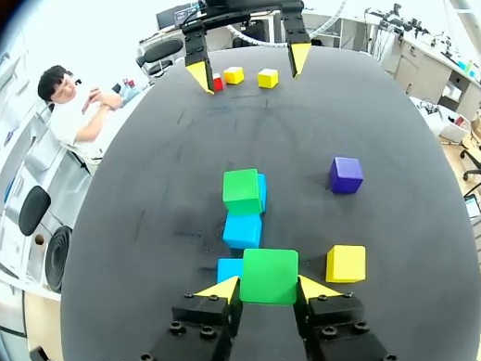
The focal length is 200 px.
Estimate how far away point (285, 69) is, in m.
0.386
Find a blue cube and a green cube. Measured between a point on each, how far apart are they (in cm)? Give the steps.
Blue cube: pixel (243, 228), depth ≈ 17.8 cm
Green cube: pixel (270, 272), depth ≈ 10.5 cm
Difference across the image ≈ 2.9 cm
Depth difference = 17.8 - 10.5 = 7.3 cm
Straight-line distance = √(difference across the image² + depth difference²) = √(2.9² + 7.3²) = 7.9 cm
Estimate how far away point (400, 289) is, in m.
0.163
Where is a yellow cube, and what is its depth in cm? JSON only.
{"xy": [346, 260], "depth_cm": 15.8}
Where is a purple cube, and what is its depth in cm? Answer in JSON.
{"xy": [346, 176], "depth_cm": 19.7}
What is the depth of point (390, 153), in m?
0.249
